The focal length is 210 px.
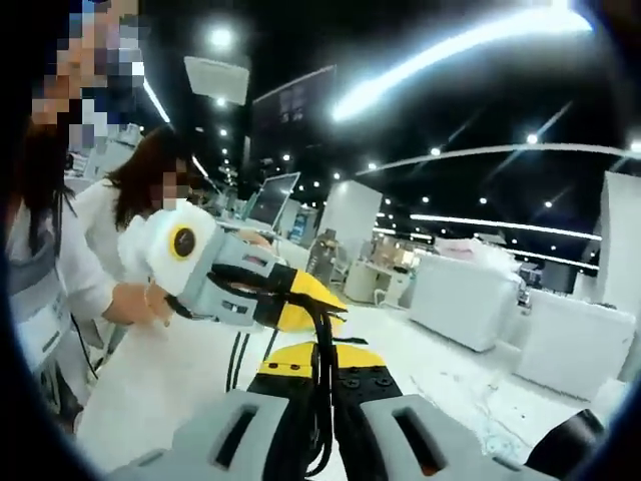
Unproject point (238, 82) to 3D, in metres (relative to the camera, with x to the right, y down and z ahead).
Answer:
(-1.194, -2.052, 1.965)

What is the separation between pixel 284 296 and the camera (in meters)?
0.16

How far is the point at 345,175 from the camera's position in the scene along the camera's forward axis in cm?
532.9

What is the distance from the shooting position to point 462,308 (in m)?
0.59

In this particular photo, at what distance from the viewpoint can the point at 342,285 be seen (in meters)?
4.57

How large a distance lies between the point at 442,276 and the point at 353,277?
3.37 meters

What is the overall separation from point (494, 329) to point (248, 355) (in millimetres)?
705

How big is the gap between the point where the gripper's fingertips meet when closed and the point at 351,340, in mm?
392

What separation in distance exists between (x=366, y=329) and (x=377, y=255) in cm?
395.1

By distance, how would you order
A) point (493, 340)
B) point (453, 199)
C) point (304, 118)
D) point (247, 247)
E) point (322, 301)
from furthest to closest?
point (453, 199)
point (304, 118)
point (493, 340)
point (247, 247)
point (322, 301)

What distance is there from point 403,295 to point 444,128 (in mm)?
2400

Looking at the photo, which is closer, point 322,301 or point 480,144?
point 322,301

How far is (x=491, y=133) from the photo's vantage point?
6.467ft

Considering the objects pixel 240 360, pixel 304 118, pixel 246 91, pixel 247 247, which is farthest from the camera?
pixel 246 91

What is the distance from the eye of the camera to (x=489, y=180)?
3.02 metres

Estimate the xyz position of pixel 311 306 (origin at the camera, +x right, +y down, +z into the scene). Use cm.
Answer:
(-1.4, 4.8, 15.3)

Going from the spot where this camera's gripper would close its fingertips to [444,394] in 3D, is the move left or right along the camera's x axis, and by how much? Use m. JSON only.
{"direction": "right", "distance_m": 0.199}

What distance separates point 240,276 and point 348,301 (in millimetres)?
3866

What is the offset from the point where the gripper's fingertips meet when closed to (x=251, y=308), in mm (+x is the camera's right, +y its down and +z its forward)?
(-74, -3, 26)

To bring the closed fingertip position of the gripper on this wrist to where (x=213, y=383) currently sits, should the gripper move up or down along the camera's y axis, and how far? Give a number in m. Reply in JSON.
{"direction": "down", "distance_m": 0.125}

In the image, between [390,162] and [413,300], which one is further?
[390,162]

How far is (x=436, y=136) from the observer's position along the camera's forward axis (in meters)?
2.70

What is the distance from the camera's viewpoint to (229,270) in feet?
0.57

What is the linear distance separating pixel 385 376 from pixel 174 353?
0.988ft

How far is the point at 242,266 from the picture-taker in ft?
0.57

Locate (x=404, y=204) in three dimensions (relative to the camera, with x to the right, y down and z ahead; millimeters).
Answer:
(1992, -1006, 5511)

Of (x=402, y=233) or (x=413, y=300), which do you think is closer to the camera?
(x=413, y=300)
